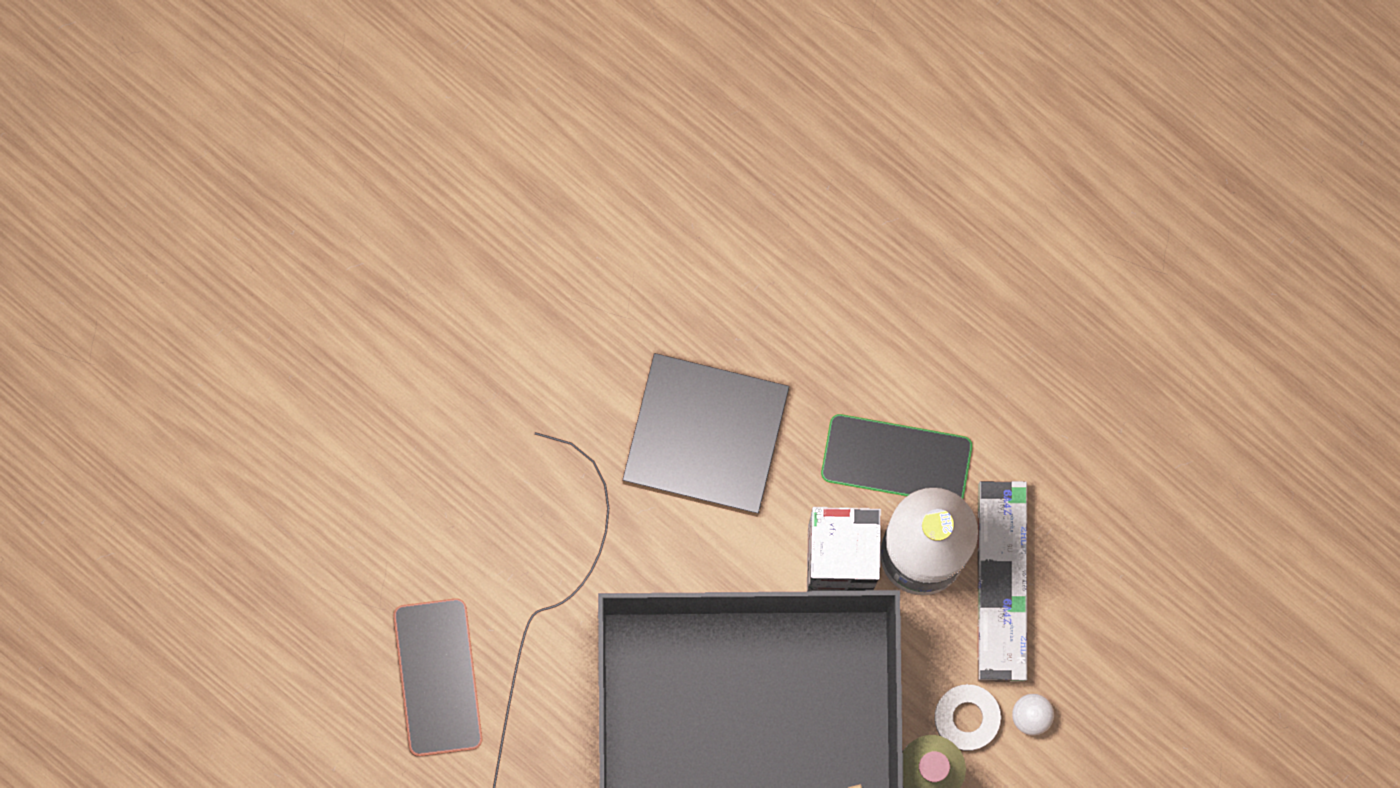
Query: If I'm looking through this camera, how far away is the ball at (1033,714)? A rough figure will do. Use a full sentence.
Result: From where the picture was taken, the ball at (1033,714) is about 5.3 m away.
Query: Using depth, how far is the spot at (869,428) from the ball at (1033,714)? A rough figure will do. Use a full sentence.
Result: The distance of the spot at (869,428) from the ball at (1033,714) is about 0.3 m.
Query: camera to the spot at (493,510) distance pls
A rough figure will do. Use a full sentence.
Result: The spot at (493,510) is at a depth of 5.3 m.
